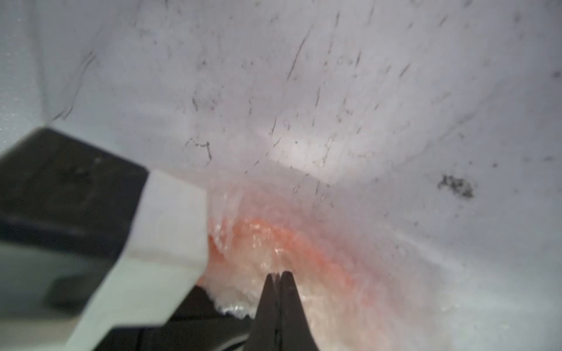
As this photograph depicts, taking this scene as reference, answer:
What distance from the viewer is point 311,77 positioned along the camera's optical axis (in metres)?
0.09

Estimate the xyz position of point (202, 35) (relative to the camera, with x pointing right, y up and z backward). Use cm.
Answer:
(-4.1, 7.0, -10.7)

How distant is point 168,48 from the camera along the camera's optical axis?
0.12 m

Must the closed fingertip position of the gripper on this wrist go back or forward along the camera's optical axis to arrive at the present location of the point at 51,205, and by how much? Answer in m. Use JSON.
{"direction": "back", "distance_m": 0.054}

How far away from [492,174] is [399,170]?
30mm

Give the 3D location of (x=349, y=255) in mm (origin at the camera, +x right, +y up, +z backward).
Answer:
(40, -43, -110)

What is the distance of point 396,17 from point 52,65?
0.27 meters

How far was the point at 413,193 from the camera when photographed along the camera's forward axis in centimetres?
8.8

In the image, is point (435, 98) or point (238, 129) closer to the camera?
point (435, 98)

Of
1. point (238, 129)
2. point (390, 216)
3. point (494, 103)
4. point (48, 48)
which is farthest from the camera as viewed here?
point (48, 48)

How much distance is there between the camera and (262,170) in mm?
117

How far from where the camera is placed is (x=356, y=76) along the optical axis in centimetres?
8.4

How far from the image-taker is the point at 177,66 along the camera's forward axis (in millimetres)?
120

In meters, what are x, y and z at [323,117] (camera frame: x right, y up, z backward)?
(0.022, 0.025, -0.094)

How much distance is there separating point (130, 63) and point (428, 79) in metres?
0.17

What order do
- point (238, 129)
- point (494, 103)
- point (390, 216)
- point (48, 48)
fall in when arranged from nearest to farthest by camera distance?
point (494, 103)
point (390, 216)
point (238, 129)
point (48, 48)

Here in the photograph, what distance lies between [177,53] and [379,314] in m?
0.18

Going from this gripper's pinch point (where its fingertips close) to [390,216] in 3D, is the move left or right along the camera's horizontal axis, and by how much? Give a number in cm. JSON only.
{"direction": "right", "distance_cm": 5.4}

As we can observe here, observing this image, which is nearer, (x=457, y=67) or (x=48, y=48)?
(x=457, y=67)

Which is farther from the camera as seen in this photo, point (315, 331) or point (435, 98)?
point (315, 331)

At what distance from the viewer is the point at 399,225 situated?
0.09 m

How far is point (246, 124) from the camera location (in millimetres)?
112

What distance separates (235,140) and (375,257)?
9.8cm

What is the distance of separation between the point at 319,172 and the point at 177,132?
0.10 meters

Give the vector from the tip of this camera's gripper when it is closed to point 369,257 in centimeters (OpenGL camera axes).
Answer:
(4.9, 0.8, -1.0)

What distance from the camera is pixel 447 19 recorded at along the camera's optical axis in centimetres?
6.8

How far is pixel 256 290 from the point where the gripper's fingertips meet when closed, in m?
0.03
